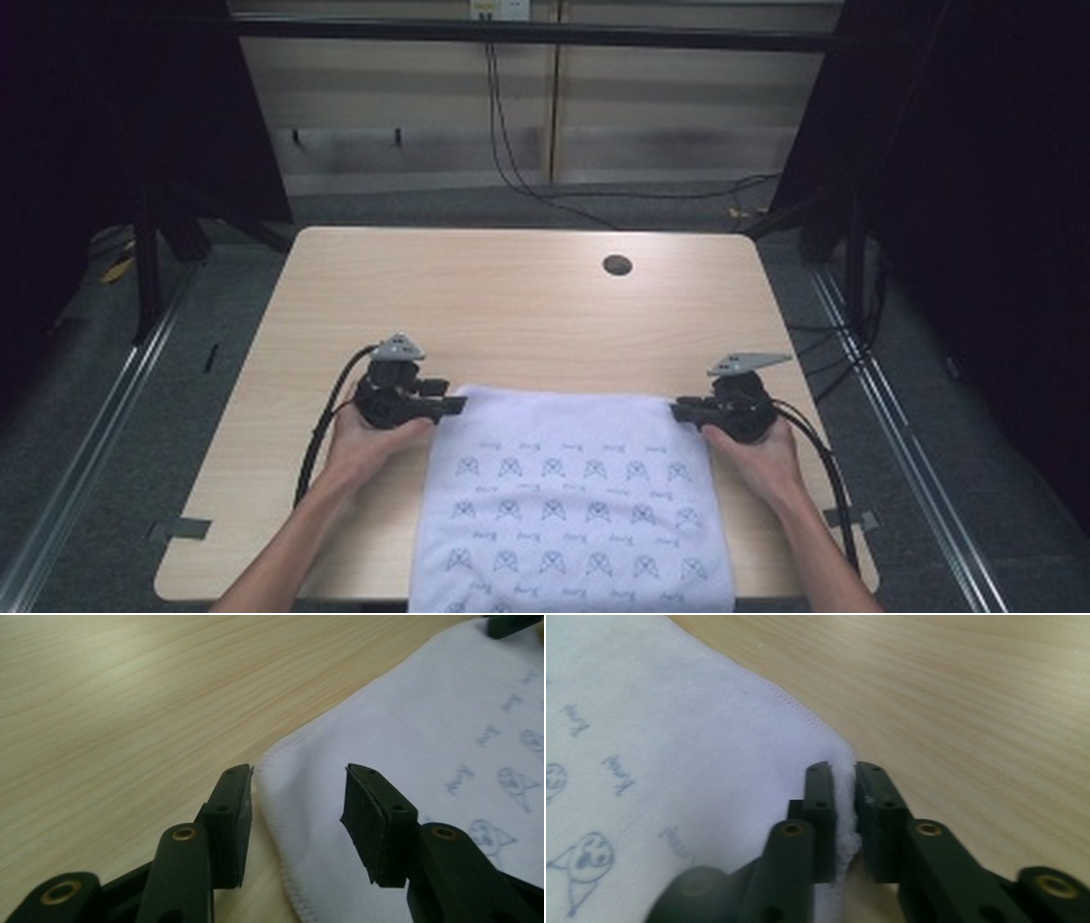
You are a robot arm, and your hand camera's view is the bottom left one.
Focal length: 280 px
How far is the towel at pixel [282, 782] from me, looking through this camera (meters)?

I'd say 0.128 meters.

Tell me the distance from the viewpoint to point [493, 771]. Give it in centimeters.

Somewhere near 16.8 centimeters.

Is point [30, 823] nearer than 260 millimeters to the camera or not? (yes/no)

Yes.

